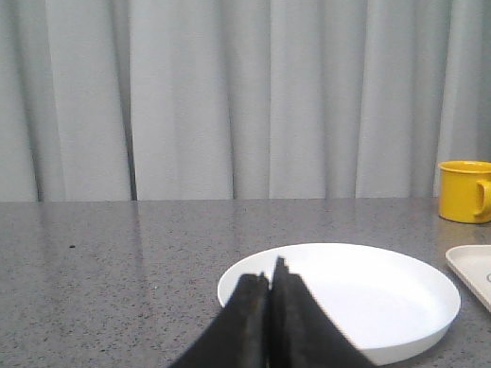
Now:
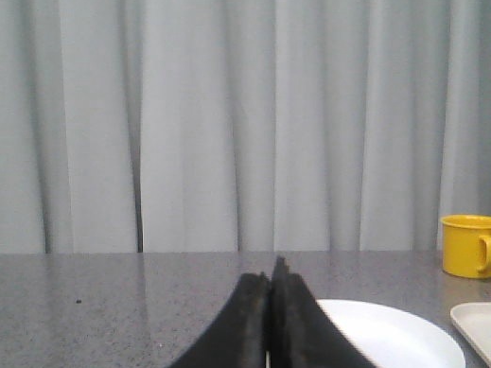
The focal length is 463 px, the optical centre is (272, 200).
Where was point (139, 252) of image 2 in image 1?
[133, 199]
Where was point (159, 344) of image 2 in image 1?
[154, 286]
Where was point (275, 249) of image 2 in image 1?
[271, 196]
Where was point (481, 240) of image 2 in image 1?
[478, 185]
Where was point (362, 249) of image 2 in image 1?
[359, 196]
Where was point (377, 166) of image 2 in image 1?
[376, 111]
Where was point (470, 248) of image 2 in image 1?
[468, 193]
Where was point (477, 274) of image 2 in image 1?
[473, 219]
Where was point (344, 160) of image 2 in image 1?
[342, 105]
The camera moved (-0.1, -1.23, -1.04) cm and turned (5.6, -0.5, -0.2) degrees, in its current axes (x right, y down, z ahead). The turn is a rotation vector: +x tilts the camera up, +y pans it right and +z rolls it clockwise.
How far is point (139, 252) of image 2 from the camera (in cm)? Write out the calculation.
Same point in image 1: (133, 199)
Lens distortion: small
Without the rotation = (133, 199) rotated by (-5.6, 0.5, 0.2) degrees = (137, 244)
Parallax in y = 244 - 252 = -8 px, too small to triangulate
Depth ≈ 74.6 cm
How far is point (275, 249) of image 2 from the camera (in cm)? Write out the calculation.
Same point in image 1: (271, 196)
Lens distortion: small
Without the rotation = (271, 196) rotated by (-5.6, 0.5, 0.2) degrees = (275, 241)
Parallax in y = 241 - 249 = -8 px, too small to triangulate
Depth ≈ 73.5 cm
